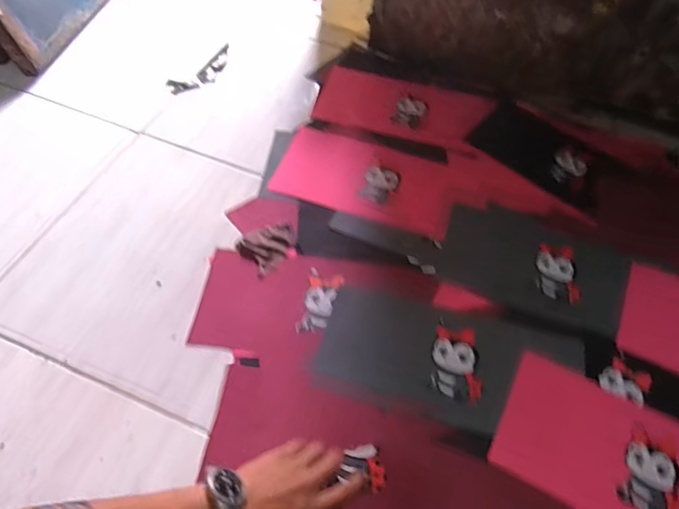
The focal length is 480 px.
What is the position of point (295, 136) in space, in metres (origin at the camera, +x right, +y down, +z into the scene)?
(-0.076, -0.207, 0.830)

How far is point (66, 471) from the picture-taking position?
535 mm

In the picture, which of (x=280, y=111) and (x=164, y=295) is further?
(x=280, y=111)

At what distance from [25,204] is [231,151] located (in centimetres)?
32.5

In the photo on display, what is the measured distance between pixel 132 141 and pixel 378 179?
1.383ft

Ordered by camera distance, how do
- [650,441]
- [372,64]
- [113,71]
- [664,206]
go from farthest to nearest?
[372,64]
[113,71]
[664,206]
[650,441]

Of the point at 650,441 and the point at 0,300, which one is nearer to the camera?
the point at 650,441

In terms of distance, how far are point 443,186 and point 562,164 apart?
225 mm

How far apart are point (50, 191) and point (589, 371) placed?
82.8cm

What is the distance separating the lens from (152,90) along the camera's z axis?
0.87m

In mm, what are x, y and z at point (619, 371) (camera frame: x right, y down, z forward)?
(366, 153, 623)

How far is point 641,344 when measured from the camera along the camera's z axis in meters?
0.72

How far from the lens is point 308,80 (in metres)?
0.91

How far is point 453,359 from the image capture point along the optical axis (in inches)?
24.68

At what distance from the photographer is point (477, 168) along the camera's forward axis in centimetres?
79.1

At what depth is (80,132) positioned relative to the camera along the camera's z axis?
82.5 centimetres

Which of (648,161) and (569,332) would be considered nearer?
(569,332)

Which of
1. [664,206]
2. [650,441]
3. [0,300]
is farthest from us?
[664,206]

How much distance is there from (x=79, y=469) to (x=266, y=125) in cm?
58.5

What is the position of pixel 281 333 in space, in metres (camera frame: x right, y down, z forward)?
(-0.078, 0.107, 0.642)

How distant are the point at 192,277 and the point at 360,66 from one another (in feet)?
1.96

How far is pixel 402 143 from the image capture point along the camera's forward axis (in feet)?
2.75

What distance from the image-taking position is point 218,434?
0.56m
